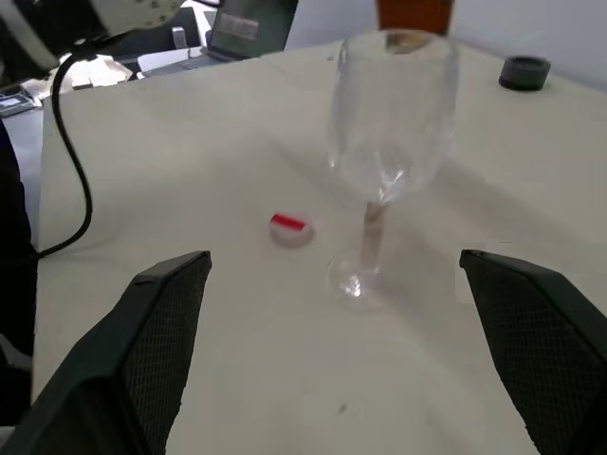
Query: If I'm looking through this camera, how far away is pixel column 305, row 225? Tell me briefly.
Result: Approximately 33.5 cm.
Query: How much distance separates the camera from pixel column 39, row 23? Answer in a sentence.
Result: Pixel column 39, row 23 sits about 26.3 cm away.
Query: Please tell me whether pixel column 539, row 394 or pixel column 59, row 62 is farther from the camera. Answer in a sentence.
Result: It would be pixel column 59, row 62.
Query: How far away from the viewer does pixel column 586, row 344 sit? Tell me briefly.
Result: 6.1 cm.
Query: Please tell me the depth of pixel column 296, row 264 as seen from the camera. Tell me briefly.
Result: Roughly 31.7 cm.
